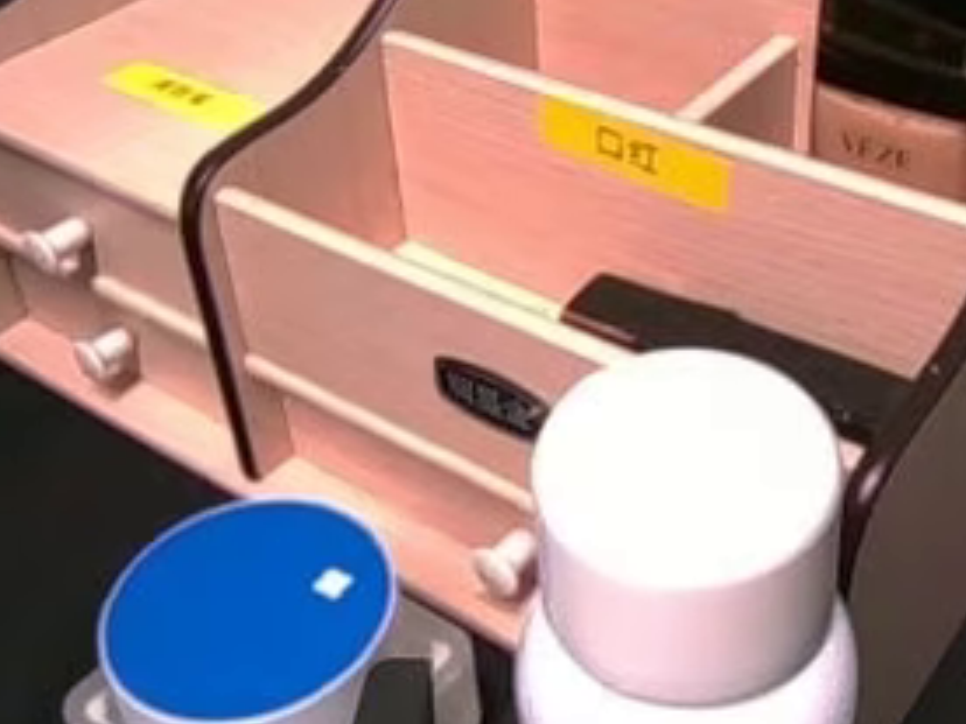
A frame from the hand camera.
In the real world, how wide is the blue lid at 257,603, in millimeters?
Looks like 53 millimeters.
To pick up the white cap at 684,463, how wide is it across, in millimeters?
Just about 32 millimeters.
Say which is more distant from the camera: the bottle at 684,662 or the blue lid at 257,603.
The blue lid is deeper.
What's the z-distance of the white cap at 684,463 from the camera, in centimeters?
15.6 centimeters, roughly.
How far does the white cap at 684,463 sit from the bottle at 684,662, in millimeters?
approx 22 millimeters
